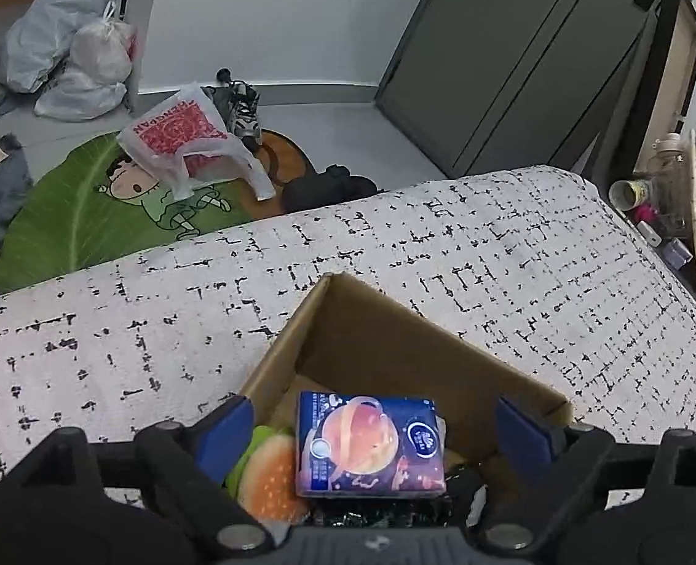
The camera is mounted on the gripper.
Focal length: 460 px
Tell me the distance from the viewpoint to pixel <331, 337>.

26 centimeters

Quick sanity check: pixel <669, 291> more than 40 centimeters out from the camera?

yes

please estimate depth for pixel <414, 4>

135 centimeters

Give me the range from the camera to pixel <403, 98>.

154 centimeters

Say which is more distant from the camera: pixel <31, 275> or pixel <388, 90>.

pixel <388, 90>

